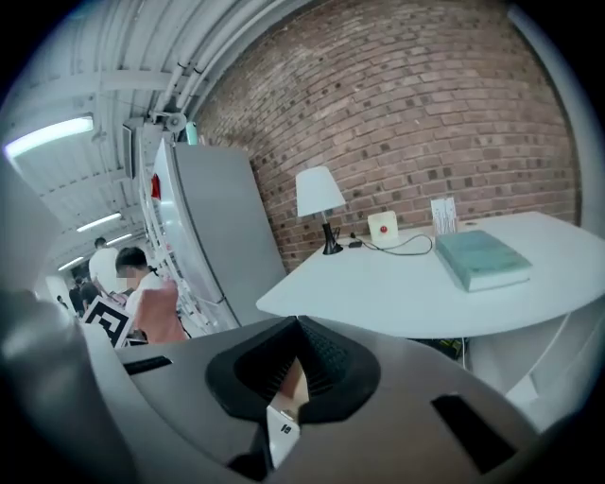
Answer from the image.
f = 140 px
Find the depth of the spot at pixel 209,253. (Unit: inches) 23.6 in
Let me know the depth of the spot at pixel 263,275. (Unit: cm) 85.2 cm
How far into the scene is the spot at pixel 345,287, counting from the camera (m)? 0.348 m
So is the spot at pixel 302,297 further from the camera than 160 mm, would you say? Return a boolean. true
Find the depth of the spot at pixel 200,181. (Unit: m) 0.587 m
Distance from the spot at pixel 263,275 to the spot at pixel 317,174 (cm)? 64.4 cm
